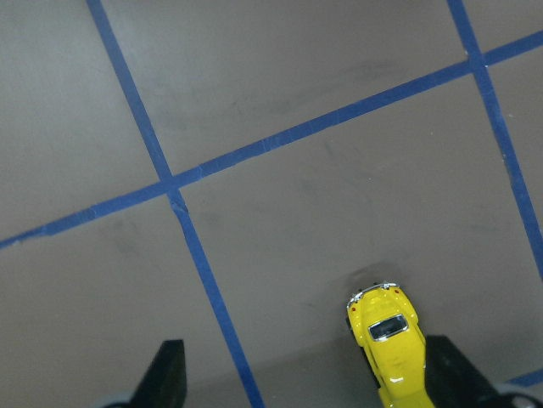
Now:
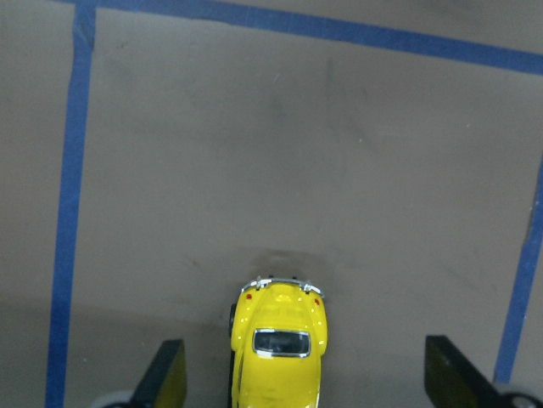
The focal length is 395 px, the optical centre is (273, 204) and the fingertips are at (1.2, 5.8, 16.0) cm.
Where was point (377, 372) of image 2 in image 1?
[461, 315]
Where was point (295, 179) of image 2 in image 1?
[343, 223]
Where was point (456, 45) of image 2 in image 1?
[395, 91]
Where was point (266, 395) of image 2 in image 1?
[395, 363]
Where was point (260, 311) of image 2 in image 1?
[365, 314]
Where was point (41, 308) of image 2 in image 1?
[234, 377]
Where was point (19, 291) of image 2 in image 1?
[216, 374]
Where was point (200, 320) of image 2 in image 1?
[331, 338]
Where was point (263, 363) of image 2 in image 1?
[383, 345]
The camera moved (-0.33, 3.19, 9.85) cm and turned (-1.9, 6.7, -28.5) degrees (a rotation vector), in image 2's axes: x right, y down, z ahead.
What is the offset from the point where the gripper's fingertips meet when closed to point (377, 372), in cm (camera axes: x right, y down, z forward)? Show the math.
Same point in image 1: (461, 315)
Lens distortion: small
Without the rotation = (461, 315) rotated by (1.9, -6.7, 28.5) degrees = (340, 359)
Parallax in x = 340 - 377 = -37 px
Pixels from centre = 340 - 273 = 67 px
Depth = (focal length * move right - pixels from centre * move ahead) / parallax = (395 * (-0.33) - 67 * 9.85) / (-37) = (-130.35 - 659.95) / (-37) = -790.3 / (-37) = 21.4 cm
Right of the camera = (x - centre x) * depth / focal length = (377 - 273) * 21.4 / 395 = 5.6 cm
Down from the camera = (y - centre y) * depth / focal length = (372 - 204) * 21.4 / 395 = 9.1 cm
Offset = (right, down, depth) - fingertips = (5.6, 9.1, 21.4) - (1.2, 5.8, 16.0) = (4.4, 3.3, 5.4) cm
Between the fingers? no
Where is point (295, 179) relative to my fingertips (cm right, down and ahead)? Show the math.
Same point in image 1: (343, 223)
Lens distortion: small
Without the rotation = (343, 223) rotated by (1.9, -6.7, 28.5) degrees = (284, 230)
Parallax in y = 230 - 179 = 51 px
Pixels from centre = 230 - 204 = 26 px
Depth = (focal length * move down - pixels from centre * move ahead) / parallax = (395 * 3.19 - 26 * 9.85) / 51 = (1260.05 - 256.1) / 51 = 1003.95 / 51 = 19.7 cm
Right of the camera = (x - centre x) * depth / focal length = (295 - 273) * 19.7 / 395 = 1.1 cm
Down from the camera = (y - centre y) * depth / focal length = (179 - 204) * 19.7 / 395 = -1.2 cm
Offset = (right, down, depth) - fingertips = (1.1, -1.2, 19.7) - (1.2, 5.8, 16.0) = (-0.1, -7.0, 3.7) cm
Between the fingers? no
